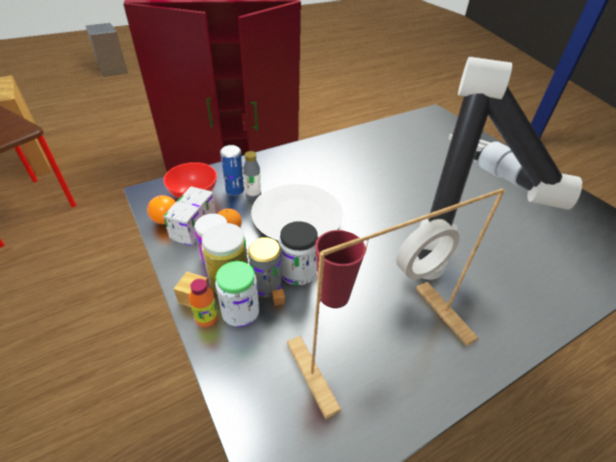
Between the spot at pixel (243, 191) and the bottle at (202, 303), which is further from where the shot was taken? spot at pixel (243, 191)
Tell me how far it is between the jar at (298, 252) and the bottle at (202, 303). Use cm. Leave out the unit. 21.3
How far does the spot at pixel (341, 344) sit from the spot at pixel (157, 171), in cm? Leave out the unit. 199.2
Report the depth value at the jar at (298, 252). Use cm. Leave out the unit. 80.2
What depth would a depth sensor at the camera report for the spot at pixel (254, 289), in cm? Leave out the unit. 74.6
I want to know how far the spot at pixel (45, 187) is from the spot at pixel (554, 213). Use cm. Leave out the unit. 249.7
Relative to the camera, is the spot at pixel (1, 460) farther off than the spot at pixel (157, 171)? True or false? false
